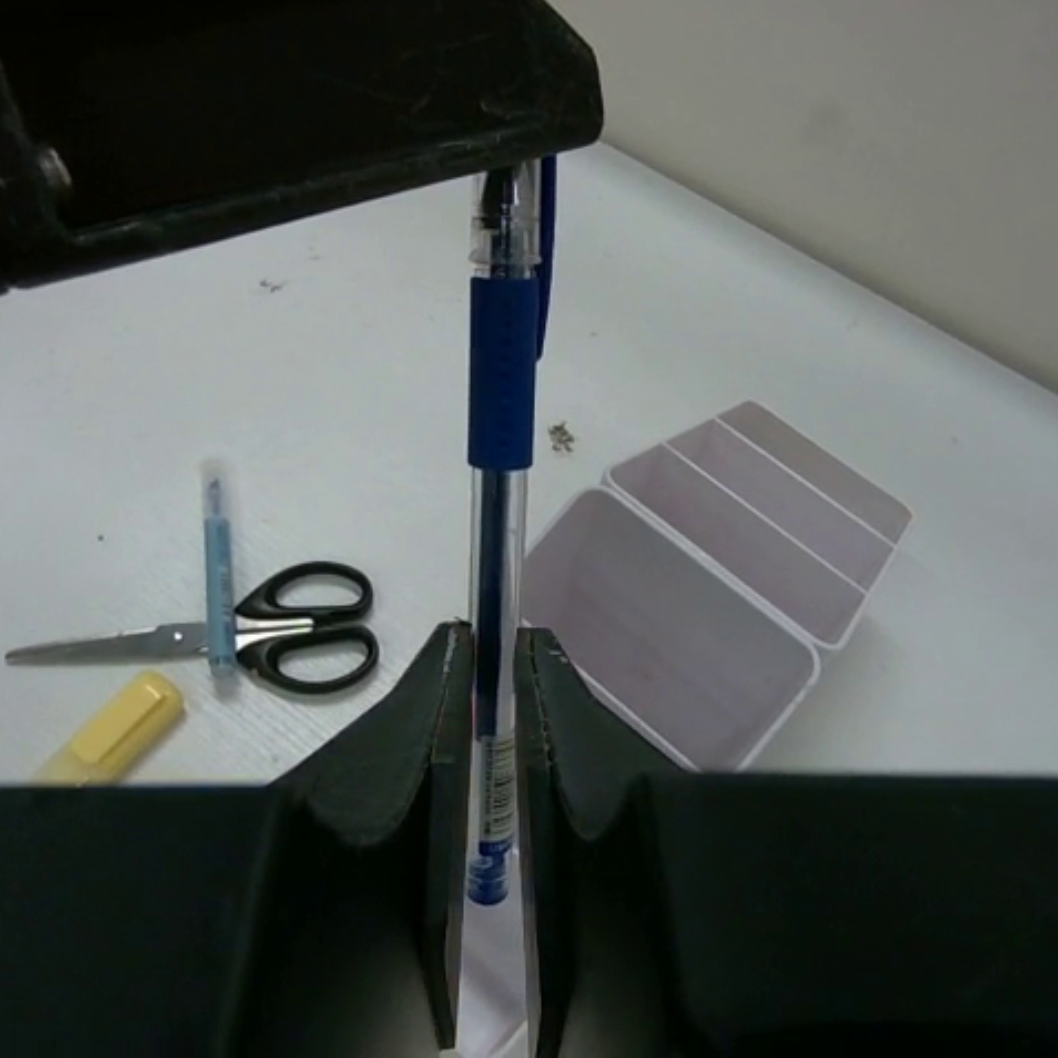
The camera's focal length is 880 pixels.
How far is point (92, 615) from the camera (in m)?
0.39
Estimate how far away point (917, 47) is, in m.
0.49
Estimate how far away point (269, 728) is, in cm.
36.8
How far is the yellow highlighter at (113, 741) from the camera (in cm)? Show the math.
True size ≈ 2.4 cm
Edges: (91, 718), (132, 761)
Size in pixels = √((132 − 91)² + (761 − 718)²) = 59 px
Depth = focal length × true size ÷ size in pixels = 880 × 2.4 ÷ 59 = 35.8 cm
